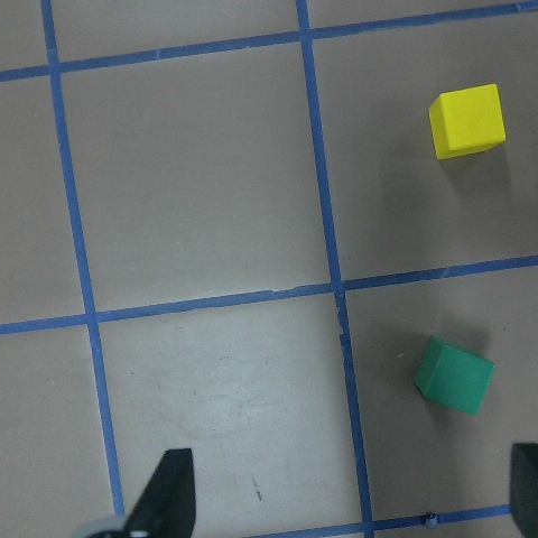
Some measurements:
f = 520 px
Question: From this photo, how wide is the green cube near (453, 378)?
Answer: From the image, the width of the green cube near (453, 378) is estimated at 6.0 cm.

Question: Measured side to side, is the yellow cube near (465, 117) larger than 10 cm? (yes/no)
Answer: No.

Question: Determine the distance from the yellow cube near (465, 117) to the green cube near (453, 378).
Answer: The yellow cube near (465, 117) and the green cube near (453, 378) are 22.6 cm apart.

